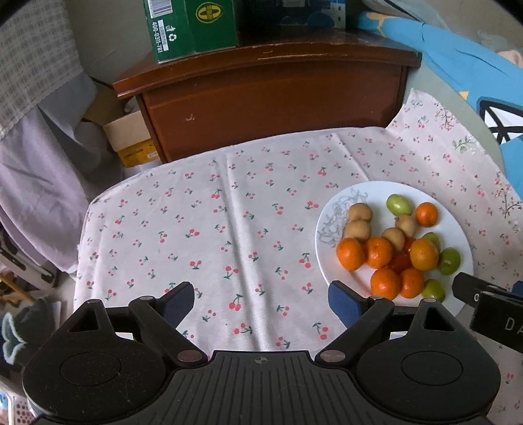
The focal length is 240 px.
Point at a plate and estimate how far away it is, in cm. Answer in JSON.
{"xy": [375, 194], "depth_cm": 29.5}
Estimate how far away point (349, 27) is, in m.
0.40
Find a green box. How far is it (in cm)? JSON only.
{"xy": [182, 27], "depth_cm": 22.1}
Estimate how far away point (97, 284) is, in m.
0.26
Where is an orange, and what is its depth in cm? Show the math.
Location: (349, 250)
Edge pixels: (343, 238), (358, 268)
Size in the image = √((358 - 343)² + (268 - 238)²) = 34 px
Physical size ≈ 3.3 cm
Depth = focal length · physical size / size in the image = 240 · 3.3 / 34 = 23.3 cm
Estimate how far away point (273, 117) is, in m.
0.37
